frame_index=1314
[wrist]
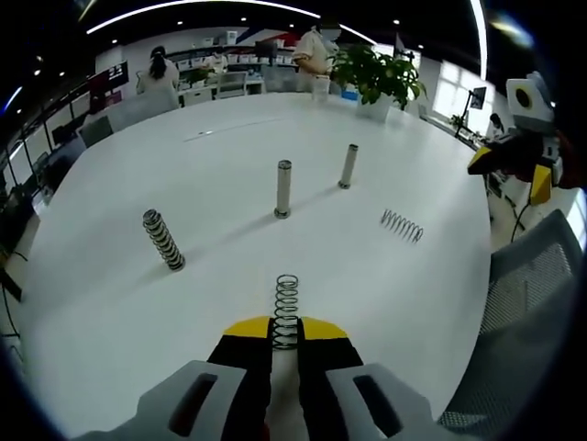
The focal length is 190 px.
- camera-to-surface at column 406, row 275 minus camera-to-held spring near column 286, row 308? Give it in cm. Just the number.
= 2.3
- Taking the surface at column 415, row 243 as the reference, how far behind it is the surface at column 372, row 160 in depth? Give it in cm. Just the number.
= 13.8
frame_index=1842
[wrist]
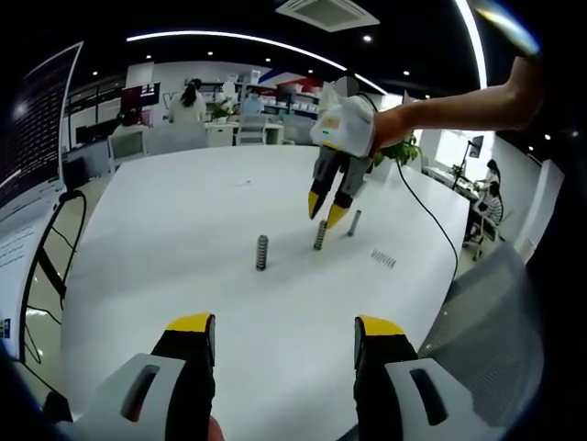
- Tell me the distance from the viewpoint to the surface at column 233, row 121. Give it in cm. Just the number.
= 309.0
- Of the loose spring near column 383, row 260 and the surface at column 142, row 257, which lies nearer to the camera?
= surface at column 142, row 257
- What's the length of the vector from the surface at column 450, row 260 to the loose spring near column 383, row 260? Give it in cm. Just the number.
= 24.9
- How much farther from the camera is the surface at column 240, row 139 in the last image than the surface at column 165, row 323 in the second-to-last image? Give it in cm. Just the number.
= 266.0
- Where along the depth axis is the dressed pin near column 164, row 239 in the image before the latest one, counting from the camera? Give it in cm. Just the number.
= 12.0
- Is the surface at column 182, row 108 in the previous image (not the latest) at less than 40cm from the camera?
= No.
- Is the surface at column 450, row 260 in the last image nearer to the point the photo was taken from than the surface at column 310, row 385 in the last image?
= No.
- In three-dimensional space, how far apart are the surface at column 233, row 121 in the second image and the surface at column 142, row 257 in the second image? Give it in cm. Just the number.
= 358.4
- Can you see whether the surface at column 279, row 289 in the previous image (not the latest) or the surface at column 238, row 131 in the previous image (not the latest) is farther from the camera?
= surface at column 238, row 131 in the previous image (not the latest)
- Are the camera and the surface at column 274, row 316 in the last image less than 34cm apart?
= Yes.
